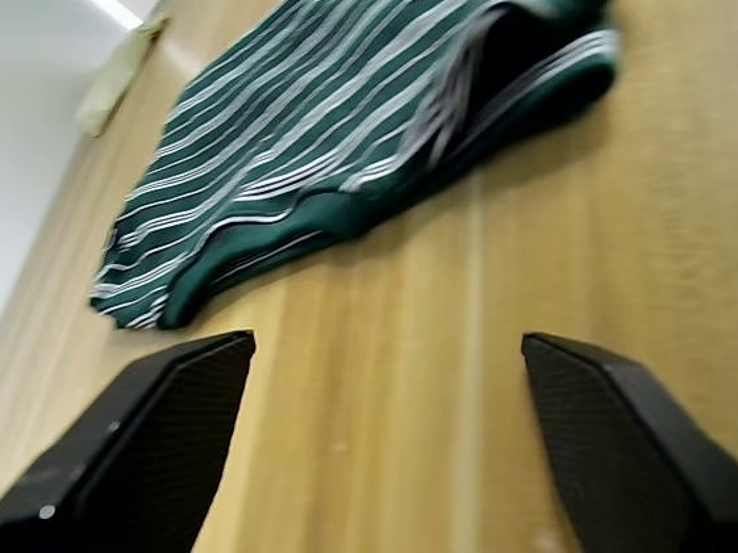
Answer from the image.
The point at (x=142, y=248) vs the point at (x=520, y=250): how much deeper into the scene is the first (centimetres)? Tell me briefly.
17.8 cm more distance.
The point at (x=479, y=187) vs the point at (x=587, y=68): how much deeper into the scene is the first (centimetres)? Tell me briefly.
2.3 cm more distance.
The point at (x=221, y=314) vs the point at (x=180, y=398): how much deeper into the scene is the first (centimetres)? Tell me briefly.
15.2 cm more distance.
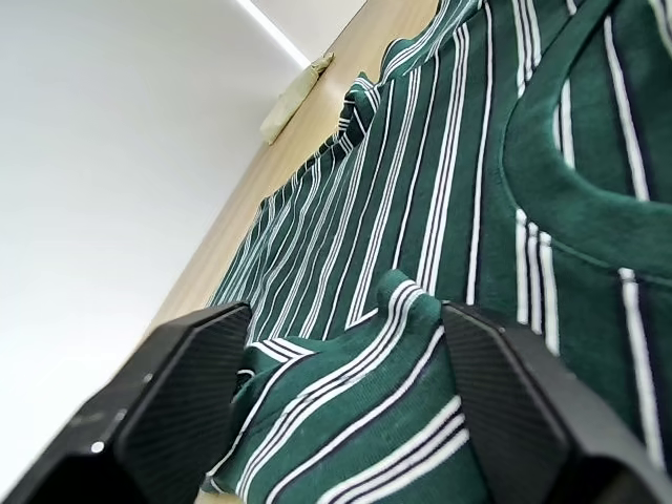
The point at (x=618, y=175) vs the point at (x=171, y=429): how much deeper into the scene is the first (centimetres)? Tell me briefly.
2.9 cm more distance.
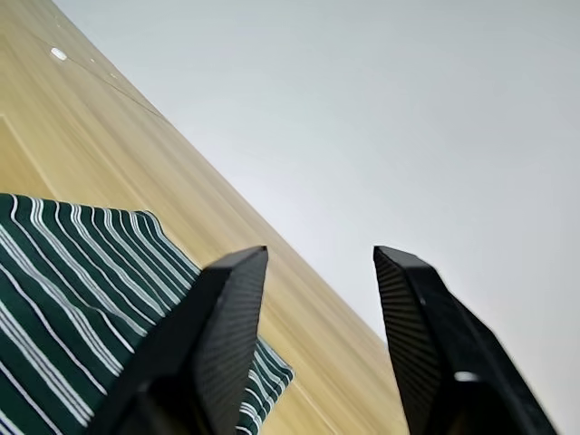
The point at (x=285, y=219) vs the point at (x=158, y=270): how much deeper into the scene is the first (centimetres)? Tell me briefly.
39.0 cm more distance.
